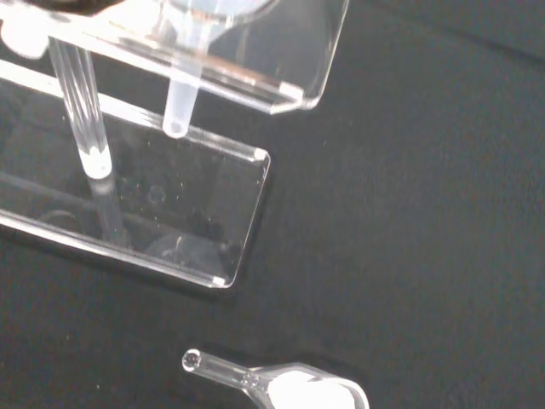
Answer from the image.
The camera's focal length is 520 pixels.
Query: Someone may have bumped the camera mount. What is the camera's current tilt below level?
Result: 65 degrees
